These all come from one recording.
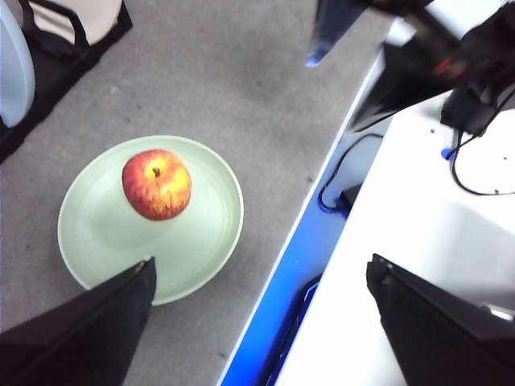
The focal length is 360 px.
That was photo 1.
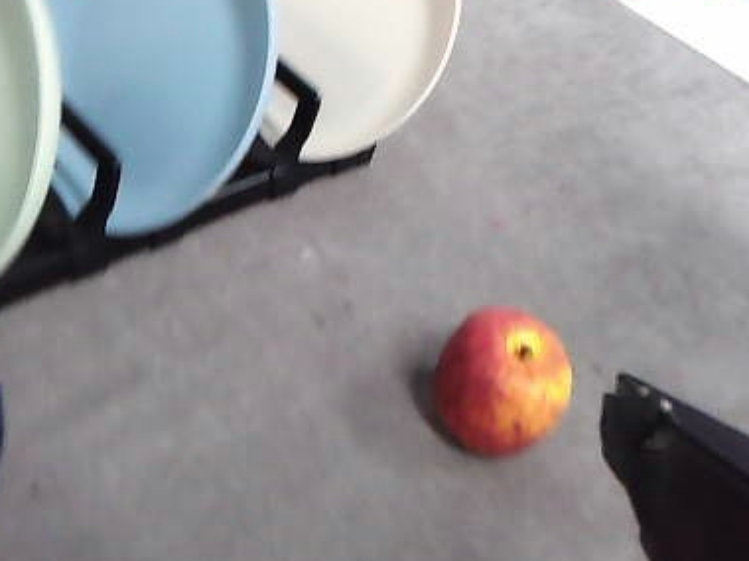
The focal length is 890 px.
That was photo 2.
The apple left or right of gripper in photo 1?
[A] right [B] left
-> B
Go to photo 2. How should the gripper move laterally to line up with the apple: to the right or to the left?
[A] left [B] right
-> B
